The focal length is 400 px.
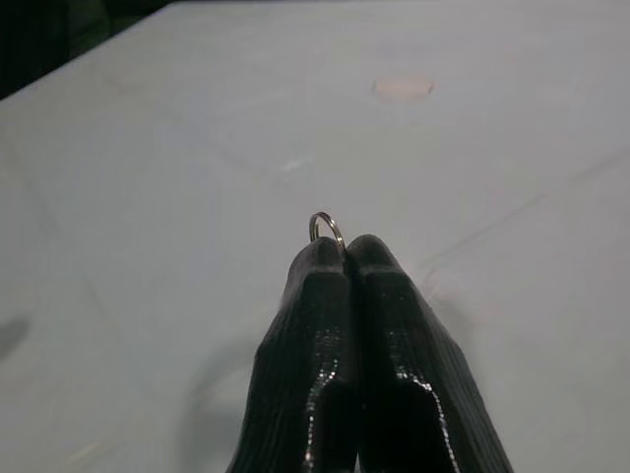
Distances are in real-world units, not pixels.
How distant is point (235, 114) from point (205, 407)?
23.3 cm

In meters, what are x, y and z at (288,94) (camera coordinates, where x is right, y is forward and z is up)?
(-0.021, 0.333, 0.114)

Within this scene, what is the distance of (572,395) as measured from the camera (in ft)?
0.392

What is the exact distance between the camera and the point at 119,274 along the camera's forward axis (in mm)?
180

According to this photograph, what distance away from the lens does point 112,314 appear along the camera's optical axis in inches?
6.39

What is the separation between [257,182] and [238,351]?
112mm

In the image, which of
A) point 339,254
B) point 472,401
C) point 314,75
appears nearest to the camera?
point 472,401

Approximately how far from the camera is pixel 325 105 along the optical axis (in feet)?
1.012

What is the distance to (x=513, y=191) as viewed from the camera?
0.203 metres

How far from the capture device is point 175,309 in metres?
0.161

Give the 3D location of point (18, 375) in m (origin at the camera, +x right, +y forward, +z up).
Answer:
(-0.106, 0.143, -0.052)

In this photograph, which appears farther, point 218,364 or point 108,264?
point 108,264

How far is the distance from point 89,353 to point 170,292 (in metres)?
0.037

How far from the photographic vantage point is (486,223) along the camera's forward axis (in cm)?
18.6

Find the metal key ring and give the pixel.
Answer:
[325,226]

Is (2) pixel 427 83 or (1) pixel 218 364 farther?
(2) pixel 427 83

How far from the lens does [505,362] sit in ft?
0.427

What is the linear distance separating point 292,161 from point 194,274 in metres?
0.101
